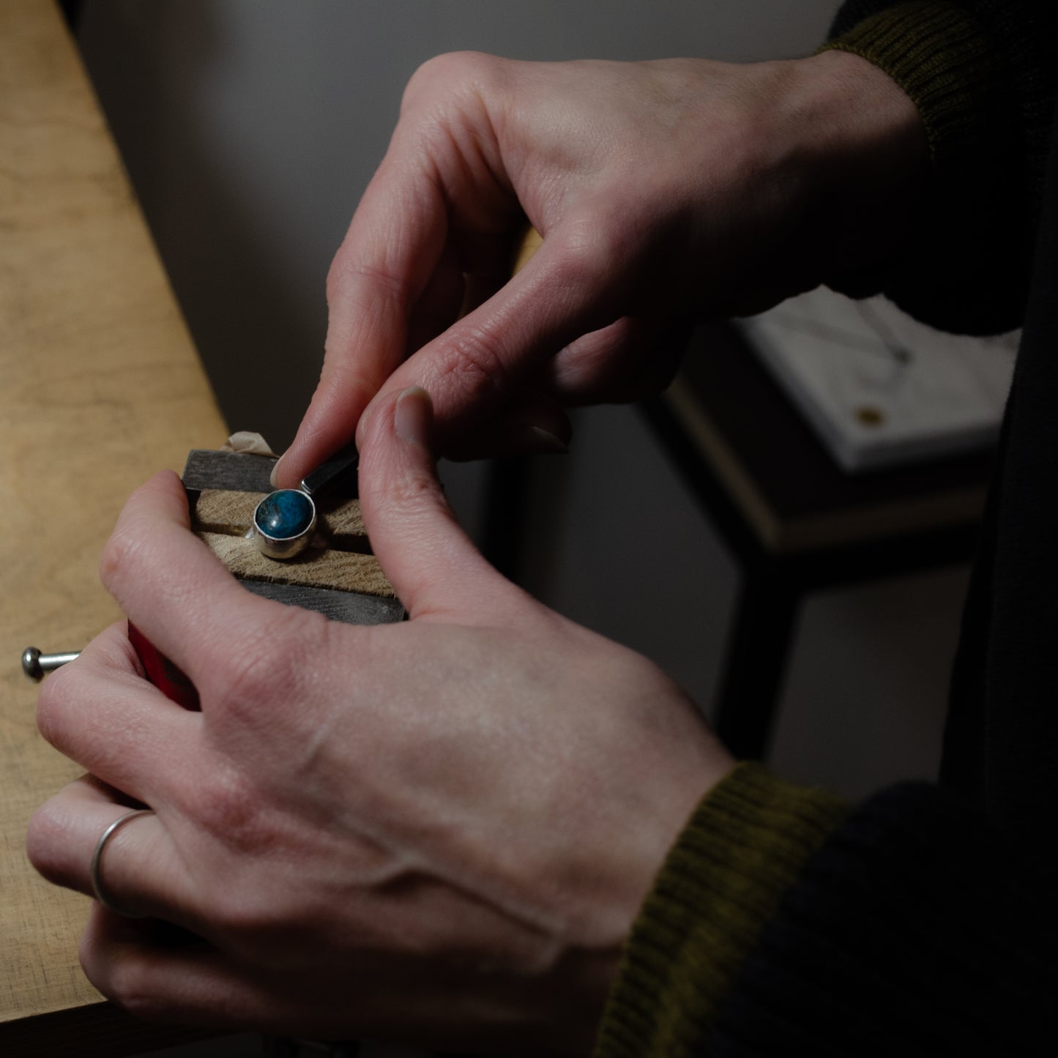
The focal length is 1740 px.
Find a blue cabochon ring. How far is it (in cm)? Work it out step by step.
Pixel: (299, 508)
Edge pixels: (259, 550), (354, 446)
Apparent span = √((354 - 259)² + (550 - 446)²) = 141 px
True span ≈ 2.7 cm
Distance = focal length × true span / apparent span = 1740 × 2.7 / 141 = 33.3 cm
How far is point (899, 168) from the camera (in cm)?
41.1
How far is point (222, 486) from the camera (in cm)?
35.2
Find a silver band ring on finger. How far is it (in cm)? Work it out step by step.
Pixel: (99, 860)
Edge pixels: (102, 903), (127, 812)
Apparent span = √((127 - 102)² + (903 - 812)²) = 94 px
True span ≈ 1.7 cm
Distance = focal length × true span / apparent span = 1740 × 1.7 / 94 = 31.5 cm
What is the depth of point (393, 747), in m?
0.29
